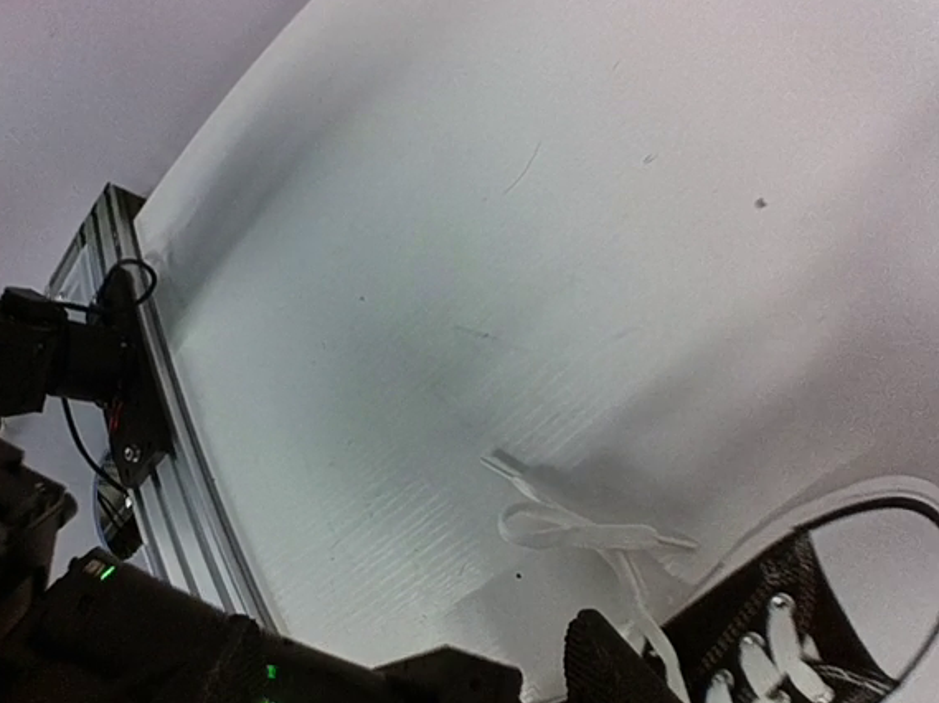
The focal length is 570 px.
how far left right up down to get on the shoe at (807, 627)

right 12.9 centimeters and down 5.9 centimeters

Ignoring left-right and up-down, how far ahead of the fingers along the gripper's pointing direction is the shoe at (807, 627)?

approx. 2.6 centimeters

